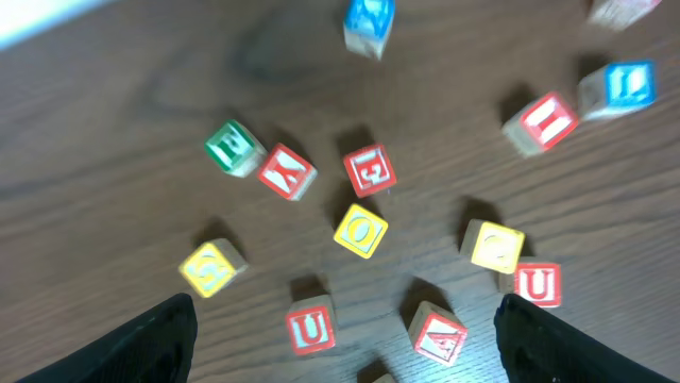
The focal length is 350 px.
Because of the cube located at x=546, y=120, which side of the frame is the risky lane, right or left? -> right
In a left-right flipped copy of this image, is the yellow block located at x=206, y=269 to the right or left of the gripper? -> right
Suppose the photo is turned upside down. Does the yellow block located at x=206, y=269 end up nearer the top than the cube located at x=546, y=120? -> yes
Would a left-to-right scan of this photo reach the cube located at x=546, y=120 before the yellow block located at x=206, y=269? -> no
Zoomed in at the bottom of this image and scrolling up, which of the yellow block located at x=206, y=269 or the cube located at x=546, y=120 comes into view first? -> the yellow block
